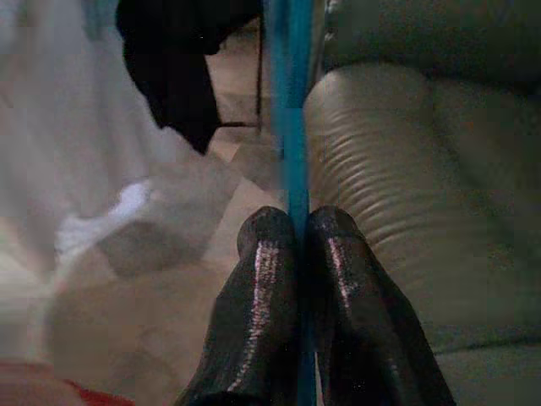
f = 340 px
pixel (40,121) z-depth = 568 mm
pixel (78,154) depth from viewpoint = 676 mm
nearer of pixel (390,212) and pixel (357,274) = Pixel (357,274)
camera range to pixel (441,200) = 453 mm
pixel (363,206) depth = 463 mm
pixel (363,206)–pixel (390,212) distance = 36 mm
